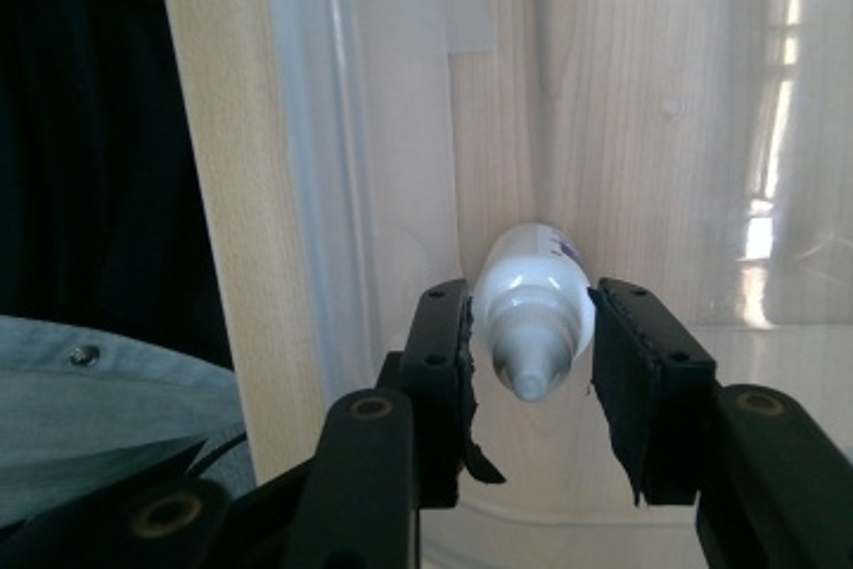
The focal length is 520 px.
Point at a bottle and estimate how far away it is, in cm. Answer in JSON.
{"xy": [534, 309], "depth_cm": 9.5}
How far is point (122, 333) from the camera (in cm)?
23.5
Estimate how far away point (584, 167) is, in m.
0.17
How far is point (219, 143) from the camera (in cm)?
17.3
